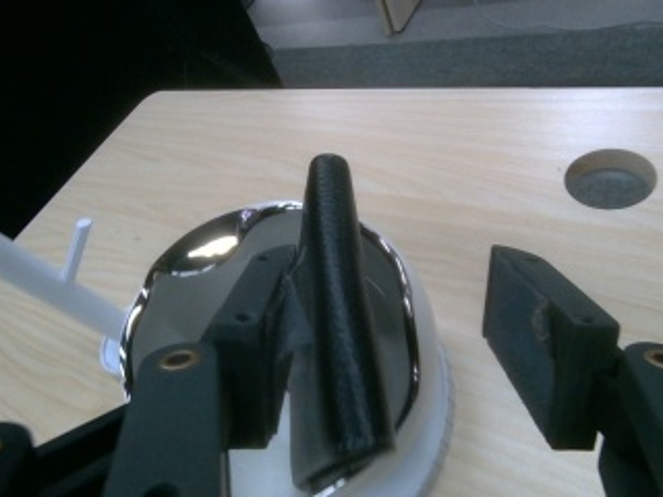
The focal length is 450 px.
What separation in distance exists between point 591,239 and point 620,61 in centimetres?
129.2

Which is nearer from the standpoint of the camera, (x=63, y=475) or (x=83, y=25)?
(x=63, y=475)

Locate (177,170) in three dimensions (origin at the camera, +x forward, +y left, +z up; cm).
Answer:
(45.8, 15.4, 7.8)

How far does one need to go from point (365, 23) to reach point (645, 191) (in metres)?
1.85

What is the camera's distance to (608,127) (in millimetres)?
288

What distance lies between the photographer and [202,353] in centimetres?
7.0

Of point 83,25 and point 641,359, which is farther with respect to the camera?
point 83,25

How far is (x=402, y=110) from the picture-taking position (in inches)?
14.85

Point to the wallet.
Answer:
(338,311)

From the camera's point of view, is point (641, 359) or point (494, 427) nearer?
point (641, 359)

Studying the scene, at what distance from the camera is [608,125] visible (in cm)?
28.9

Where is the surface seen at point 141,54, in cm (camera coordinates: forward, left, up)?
(112.4, 46.6, 47.8)

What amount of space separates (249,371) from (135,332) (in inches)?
5.39

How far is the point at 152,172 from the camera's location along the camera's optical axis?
473 mm

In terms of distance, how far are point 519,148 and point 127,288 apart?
12.86 inches

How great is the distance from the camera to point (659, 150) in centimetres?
26.3

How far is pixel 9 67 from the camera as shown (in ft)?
2.87

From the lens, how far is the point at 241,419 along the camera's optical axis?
75mm
